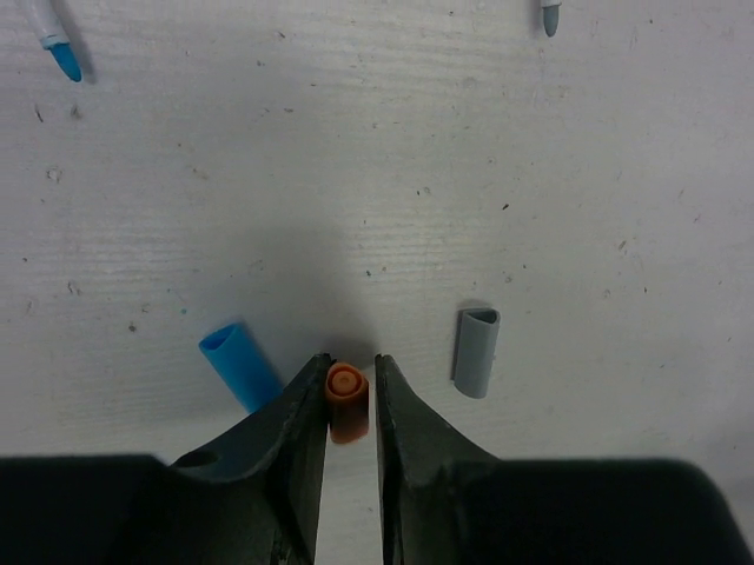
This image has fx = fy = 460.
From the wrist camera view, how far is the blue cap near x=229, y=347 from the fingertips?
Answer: 1.6 inches
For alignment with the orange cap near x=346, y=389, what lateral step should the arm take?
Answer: Left 0.1 inches
